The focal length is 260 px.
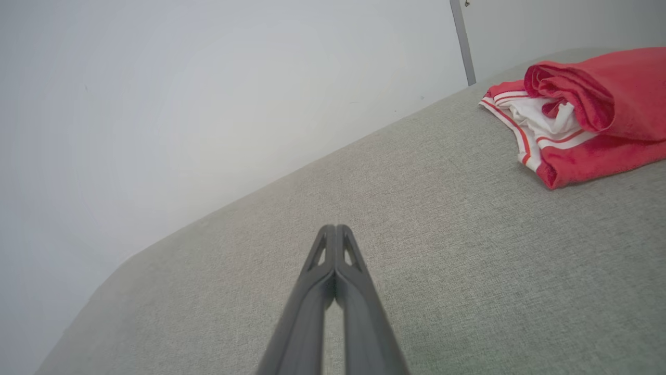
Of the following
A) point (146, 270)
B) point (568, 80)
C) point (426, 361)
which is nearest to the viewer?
point (426, 361)

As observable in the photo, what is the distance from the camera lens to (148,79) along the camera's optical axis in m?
0.511

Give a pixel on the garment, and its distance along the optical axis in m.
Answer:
(588,114), 0.178 m

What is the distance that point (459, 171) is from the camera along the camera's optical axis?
0.243 m

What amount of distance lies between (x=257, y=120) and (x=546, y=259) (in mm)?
549

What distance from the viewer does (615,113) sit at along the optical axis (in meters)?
0.160

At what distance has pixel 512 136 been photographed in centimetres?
24.8

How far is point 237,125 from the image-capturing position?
0.571 meters

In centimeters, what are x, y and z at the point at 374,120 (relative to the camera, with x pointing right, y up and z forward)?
(10.2, 15.6, 61.0)

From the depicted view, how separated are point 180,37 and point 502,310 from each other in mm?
629

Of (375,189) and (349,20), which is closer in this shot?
(375,189)

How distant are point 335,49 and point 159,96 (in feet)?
1.253

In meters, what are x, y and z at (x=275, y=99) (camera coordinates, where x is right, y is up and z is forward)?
(-0.123, 0.190, 0.560)

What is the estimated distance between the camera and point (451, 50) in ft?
1.816

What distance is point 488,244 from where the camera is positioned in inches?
7.03

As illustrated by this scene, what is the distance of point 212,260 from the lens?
342mm

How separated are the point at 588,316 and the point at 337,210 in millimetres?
208

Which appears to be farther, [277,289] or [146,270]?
[146,270]
